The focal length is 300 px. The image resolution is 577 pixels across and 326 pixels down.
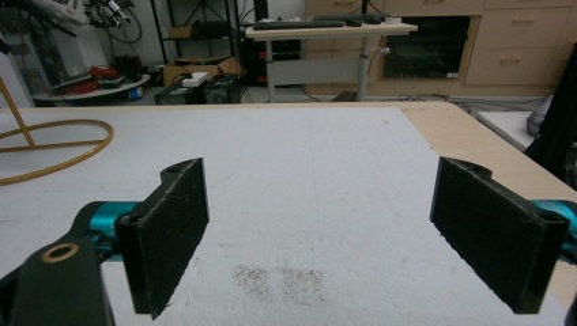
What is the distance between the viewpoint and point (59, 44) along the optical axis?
249.8 cm

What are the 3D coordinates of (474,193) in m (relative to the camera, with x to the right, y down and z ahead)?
(0.052, 0.009, 0.082)

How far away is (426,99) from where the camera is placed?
2486 mm

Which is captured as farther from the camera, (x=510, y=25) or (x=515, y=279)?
(x=510, y=25)

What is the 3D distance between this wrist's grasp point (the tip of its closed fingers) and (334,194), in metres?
0.13

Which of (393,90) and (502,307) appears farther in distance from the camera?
(393,90)

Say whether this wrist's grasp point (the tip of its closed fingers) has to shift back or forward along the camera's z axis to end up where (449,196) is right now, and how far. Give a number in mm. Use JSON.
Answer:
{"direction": "back", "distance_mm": 19}

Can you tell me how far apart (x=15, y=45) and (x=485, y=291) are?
324.3cm

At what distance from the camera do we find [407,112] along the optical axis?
444mm

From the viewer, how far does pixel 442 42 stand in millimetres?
2387

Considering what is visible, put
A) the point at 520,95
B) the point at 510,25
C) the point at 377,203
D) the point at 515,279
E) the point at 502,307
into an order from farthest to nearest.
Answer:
the point at 520,95
the point at 510,25
the point at 377,203
the point at 502,307
the point at 515,279

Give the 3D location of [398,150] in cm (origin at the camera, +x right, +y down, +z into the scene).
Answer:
(11.1, -1.3, 29.9)

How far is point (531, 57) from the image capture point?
2.34 m

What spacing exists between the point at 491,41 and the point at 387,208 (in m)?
2.80

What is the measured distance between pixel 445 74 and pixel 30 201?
112.01 inches

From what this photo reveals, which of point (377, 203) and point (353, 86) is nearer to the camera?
point (377, 203)

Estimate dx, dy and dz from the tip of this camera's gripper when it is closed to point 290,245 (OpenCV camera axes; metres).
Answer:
(-0.007, 0.046, 0.077)

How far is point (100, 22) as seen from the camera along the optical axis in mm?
2484

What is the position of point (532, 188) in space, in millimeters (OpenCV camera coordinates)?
(218, 23, 262)

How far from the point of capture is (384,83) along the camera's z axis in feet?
8.50

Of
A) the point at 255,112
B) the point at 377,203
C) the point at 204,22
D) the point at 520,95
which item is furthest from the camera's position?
the point at 204,22

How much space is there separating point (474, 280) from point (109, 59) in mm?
3613

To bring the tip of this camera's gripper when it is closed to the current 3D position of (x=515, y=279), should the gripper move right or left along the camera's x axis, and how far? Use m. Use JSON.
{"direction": "right", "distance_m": 0.044}

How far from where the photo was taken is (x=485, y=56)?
2387 millimetres

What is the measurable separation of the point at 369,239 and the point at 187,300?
114mm

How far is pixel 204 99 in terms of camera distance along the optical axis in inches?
69.04

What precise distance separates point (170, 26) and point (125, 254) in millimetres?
3629
